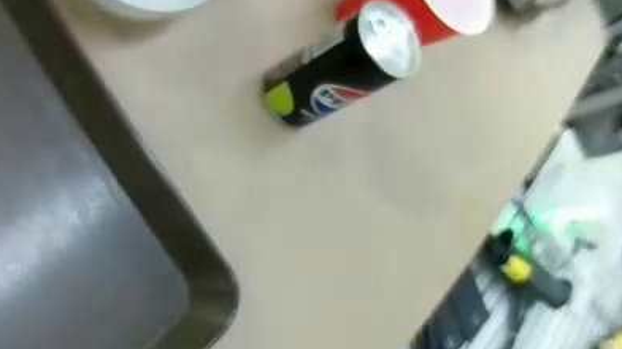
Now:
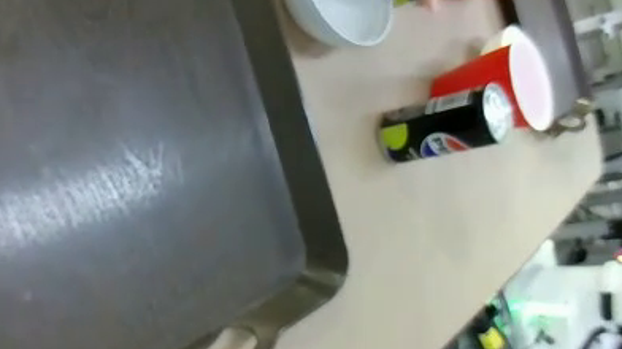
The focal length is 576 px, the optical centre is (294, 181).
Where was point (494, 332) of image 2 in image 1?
[517, 259]
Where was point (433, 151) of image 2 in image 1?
[328, 106]
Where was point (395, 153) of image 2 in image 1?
[289, 117]
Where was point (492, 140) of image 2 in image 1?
[390, 77]
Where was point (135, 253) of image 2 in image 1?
out of view
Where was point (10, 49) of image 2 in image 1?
out of view
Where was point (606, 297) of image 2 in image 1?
out of view
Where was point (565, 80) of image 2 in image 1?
out of view
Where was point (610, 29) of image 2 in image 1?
out of view
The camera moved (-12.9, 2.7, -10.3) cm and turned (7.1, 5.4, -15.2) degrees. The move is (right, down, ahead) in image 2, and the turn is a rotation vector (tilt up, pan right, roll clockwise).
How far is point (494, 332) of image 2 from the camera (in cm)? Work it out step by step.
In image 1: (517, 259)
Lens distortion: too large to triangulate
Depth ≈ 85.8 cm
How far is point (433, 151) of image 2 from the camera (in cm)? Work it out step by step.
In image 1: (328, 106)
Lens distortion: small
With the camera's turn undone = (328, 106) rotated by (-7.1, -5.4, 15.2) degrees = (283, 181)
Shift in x = 283 - 433 = -150 px
Pixels from centre = 283 - 294 = -11 px
Depth = (focal length × move right - pixels from centre × move ahead) / shift = (576 × (-12.9) - (-11) × (-10.3)) / (-150) = (-7430.4 - 113.3) / (-150) = -7543.7 / (-150) = 50.3 cm
